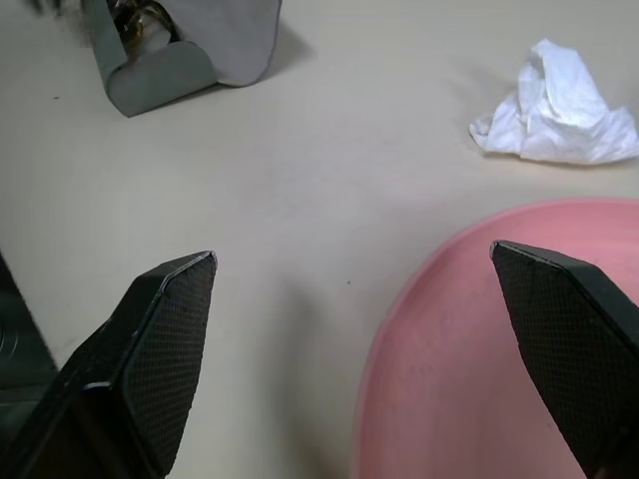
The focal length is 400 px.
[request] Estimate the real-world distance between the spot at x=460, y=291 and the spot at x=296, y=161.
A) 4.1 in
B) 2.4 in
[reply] A) 4.1 in
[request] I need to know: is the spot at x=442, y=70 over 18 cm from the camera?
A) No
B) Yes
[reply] B) Yes
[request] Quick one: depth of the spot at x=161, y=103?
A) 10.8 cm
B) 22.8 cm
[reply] B) 22.8 cm
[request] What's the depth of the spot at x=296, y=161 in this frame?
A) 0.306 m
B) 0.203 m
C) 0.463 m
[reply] B) 0.203 m
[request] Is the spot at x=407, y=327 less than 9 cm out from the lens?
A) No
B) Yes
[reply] A) No
